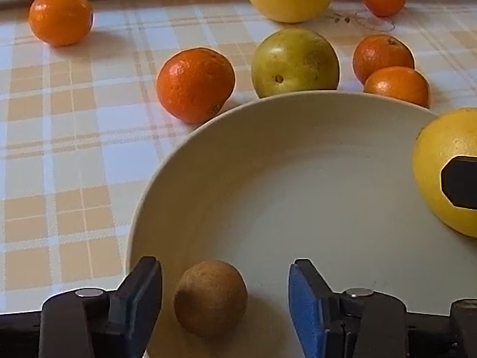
After turning the image 90 degrees counterclockwise, is the green-yellow citrus above or below the small brown fruit located at (212, 297)?
(A) below
(B) above

(B) above

If you moved straight from the lens to each object at the same pace, which trip, to the small brown fruit located at (212, 297) or the larger mandarin located at (196, 84), would be quicker?
(A) the larger mandarin
(B) the small brown fruit

(B) the small brown fruit

If a robot misplaced the small brown fruit located at (212, 297) onto the green-yellow citrus's location, which direction in the image fixes it, right or left?
(A) right
(B) left

(B) left

Using a heat-style depth colormap where near is light and far is dark, would the small brown fruit located at (212, 297) or the larger mandarin located at (196, 84) be the darker patch? Pick the small brown fruit located at (212, 297) or the larger mandarin located at (196, 84).
(A) the small brown fruit
(B) the larger mandarin

(B) the larger mandarin

Trimming the image upward from its lower edge, which of the green-yellow citrus or the small brown fruit located at (212, 297) is the first to be trimmed off?
(A) the small brown fruit
(B) the green-yellow citrus

(A) the small brown fruit

